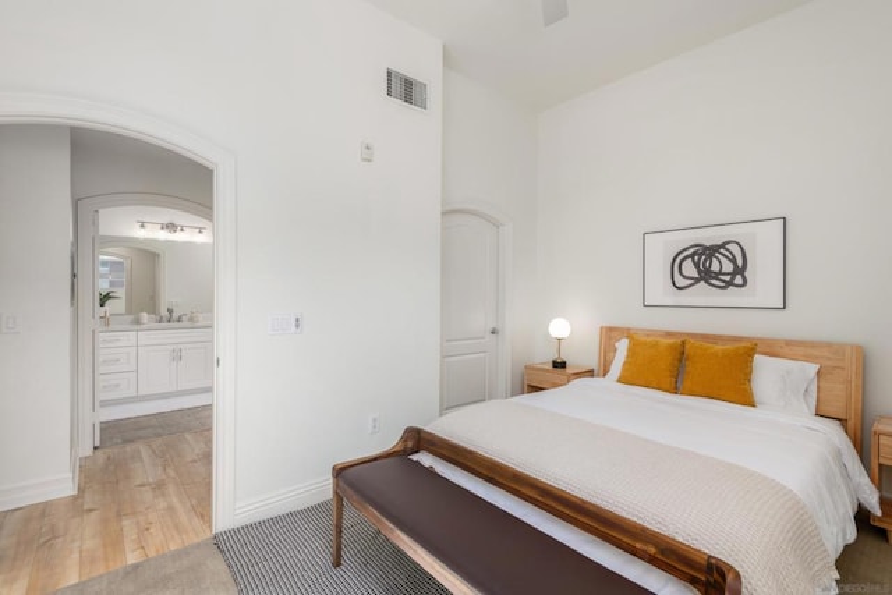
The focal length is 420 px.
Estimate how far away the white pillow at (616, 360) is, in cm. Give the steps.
Edge pixels: (624, 337), (610, 381)
True size ≈ 37.5 cm
Size in the image = √((624 − 610)² + (381 − 337)²) = 46 px
Distance from the camera = focal length × true size / size in the image = 420 × 37.5 / 46 = 342.4 cm
